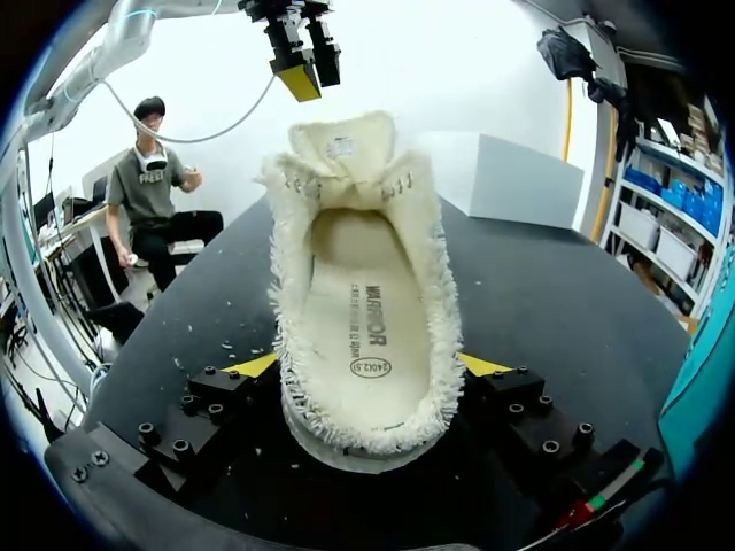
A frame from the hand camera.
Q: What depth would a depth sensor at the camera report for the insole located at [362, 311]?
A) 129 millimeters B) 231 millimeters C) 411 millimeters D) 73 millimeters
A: A)
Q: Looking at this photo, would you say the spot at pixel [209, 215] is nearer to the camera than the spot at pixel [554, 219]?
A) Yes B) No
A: B)
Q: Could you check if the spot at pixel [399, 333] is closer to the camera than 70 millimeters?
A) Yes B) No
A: B)
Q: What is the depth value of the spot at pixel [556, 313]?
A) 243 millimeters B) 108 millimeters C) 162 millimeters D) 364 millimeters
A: C)
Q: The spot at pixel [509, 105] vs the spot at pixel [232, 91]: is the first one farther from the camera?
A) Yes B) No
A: A)
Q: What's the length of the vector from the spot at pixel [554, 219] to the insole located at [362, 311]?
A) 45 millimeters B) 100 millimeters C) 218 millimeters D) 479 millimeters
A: D)
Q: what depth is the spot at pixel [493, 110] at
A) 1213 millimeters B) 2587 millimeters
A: A)
